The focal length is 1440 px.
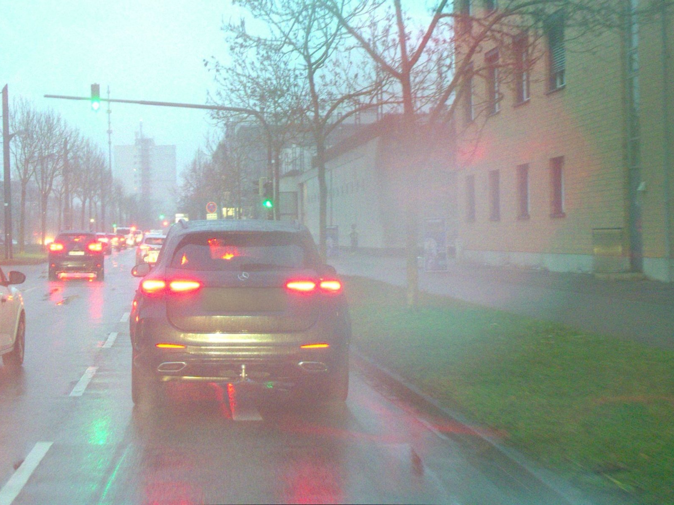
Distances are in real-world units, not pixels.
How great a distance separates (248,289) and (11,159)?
62.1 metres

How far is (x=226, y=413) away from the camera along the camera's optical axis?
11269 mm

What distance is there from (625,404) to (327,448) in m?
2.32

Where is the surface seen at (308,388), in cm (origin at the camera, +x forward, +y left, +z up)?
(1134, 23, -106)

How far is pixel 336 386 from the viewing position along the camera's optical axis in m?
11.4

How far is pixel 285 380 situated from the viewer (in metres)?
11.3

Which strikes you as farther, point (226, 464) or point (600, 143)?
point (600, 143)

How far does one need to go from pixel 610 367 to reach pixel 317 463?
3.96 m

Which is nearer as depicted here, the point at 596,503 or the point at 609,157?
the point at 596,503

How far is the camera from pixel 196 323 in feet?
37.2

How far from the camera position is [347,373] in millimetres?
11406

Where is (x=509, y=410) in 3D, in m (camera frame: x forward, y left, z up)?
(11.17, -1.33, -1.22)

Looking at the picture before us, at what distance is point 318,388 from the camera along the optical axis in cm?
1135

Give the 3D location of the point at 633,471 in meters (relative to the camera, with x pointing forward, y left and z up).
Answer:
(8.32, -1.70, -1.25)

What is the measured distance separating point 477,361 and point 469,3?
7.81m

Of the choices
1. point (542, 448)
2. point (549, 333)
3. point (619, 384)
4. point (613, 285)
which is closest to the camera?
point (542, 448)

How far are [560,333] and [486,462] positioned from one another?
8405 millimetres

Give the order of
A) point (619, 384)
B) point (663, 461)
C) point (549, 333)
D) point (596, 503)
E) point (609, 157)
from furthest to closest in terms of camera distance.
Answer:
point (609, 157) → point (549, 333) → point (619, 384) → point (663, 461) → point (596, 503)

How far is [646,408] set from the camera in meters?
10.8

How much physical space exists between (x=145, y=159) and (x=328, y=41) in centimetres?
2577

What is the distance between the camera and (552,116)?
3976cm

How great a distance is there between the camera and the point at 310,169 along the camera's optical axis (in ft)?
37.3

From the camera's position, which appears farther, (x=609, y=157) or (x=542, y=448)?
(x=609, y=157)
